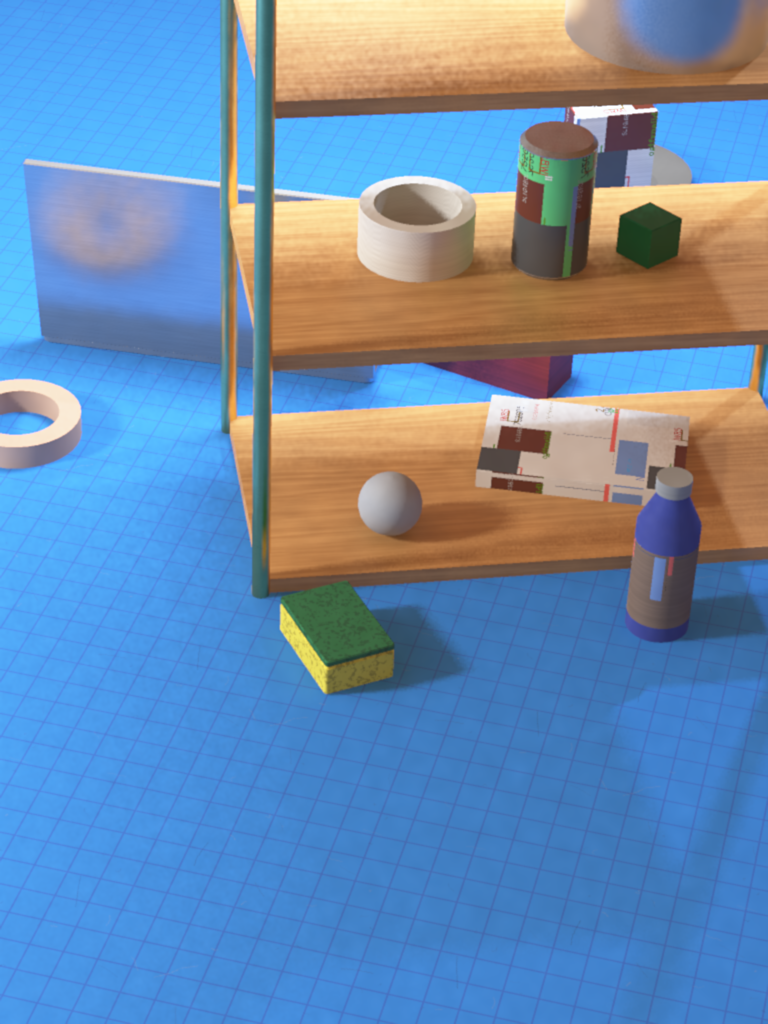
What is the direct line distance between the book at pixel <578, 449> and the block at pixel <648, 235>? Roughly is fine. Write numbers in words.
Twenty-five centimetres.
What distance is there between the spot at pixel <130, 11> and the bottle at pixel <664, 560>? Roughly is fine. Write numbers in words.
One hundred thirty-seven centimetres.
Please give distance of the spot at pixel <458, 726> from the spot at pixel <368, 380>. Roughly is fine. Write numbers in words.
Fifty-two centimetres.
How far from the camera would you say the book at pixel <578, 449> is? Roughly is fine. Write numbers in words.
Two hundred thirty centimetres.
